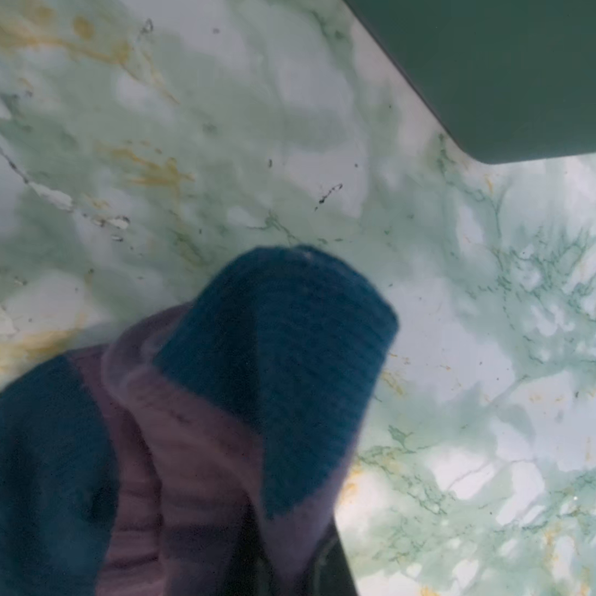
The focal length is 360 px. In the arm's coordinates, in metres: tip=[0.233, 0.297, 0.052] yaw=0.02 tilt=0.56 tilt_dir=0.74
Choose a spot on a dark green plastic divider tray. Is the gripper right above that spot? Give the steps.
Dark green plastic divider tray: at (549, 69)
Spot straight below the gripper: (224, 439)
Gap right in the picture ≈ 0.084 m
Gap up in the picture ≈ 0.112 m
Picture right, in the arm's axes = (cos(yaw), sin(yaw)) = (cos(0.02), sin(0.02)) = (1.000, 0.020)
Picture up, in the arm's axes = (-sin(yaw), cos(yaw)) = (-0.020, 1.000)
Move = gap right * picture right + gap up * picture up = 0.084 * (1.000, 0.020) + 0.112 * (-0.020, 1.000) = (0.082, 0.114) m
Goal = tip + move = (0.233, 0.297) + (0.082, 0.114) = (0.315, 0.411) m
Length of the move = sqrt(0.082^2 + 0.114^2) = 0.140 m
Lined up (within 0.02 m)? 0.140 >= 0.02, so no
